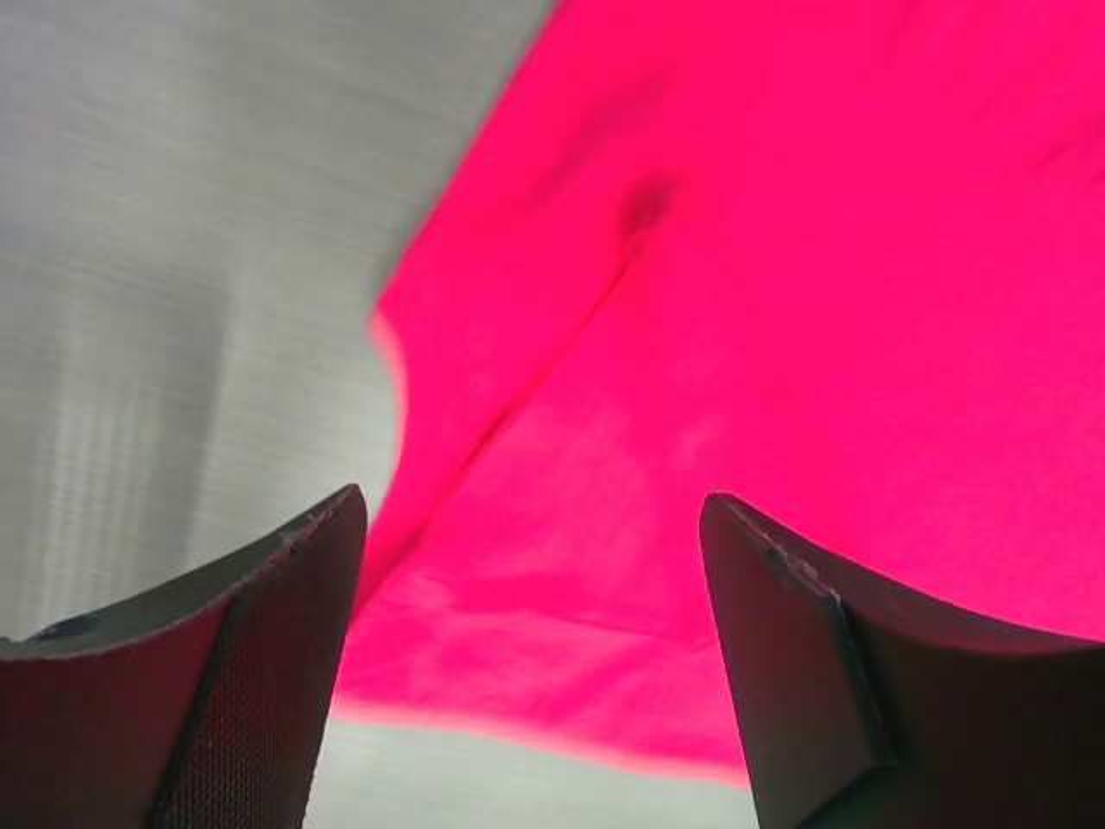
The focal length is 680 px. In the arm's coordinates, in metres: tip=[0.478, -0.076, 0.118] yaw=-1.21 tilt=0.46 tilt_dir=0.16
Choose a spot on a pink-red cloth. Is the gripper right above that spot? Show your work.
Pink-red cloth: at (769, 251)
Going straight down, the gripper lands at: (514, 355)
Error right in the picture ≈ 0.086 m
Error up in the picture ≈ 0.036 m
Picture right, in the arm's axes = (cos(yaw), sin(yaw)) = (cos(-1.21), sin(-1.21)) = (0.353, -0.936)
Picture up, in the arm's axes = (-sin(yaw), cos(yaw)) = (0.936, 0.353)
Move = error right × picture right + error up × picture up = 0.086 × (0.353, -0.936) + 0.036 × (0.936, 0.353) = (0.064, -0.068) m
Target = tip + move = (0.478, -0.076) + (0.064, -0.068) = (0.542, -0.144) m
Length of the move = √(0.064² + (-0.068)²) = 0.093 m
Lined up (within 0.02 m)? 0.093 ≥ 0.02, so no
